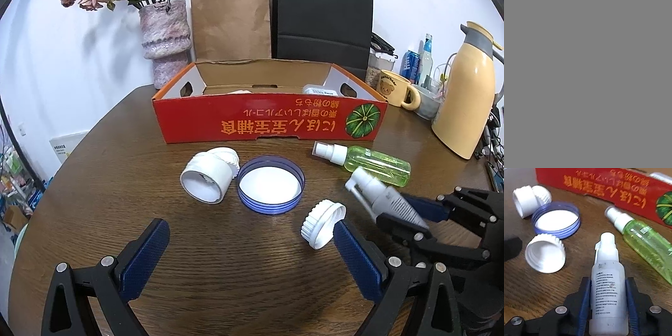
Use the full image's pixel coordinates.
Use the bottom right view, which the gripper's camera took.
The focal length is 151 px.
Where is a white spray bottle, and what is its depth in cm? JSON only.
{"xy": [609, 284], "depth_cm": 10.7}
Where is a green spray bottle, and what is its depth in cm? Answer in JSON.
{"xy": [650, 245], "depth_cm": 15.7}
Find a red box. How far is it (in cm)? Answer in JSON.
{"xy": [620, 190], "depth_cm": 22.0}
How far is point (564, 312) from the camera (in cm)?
7.2
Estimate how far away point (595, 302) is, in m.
0.101
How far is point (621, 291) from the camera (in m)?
0.107
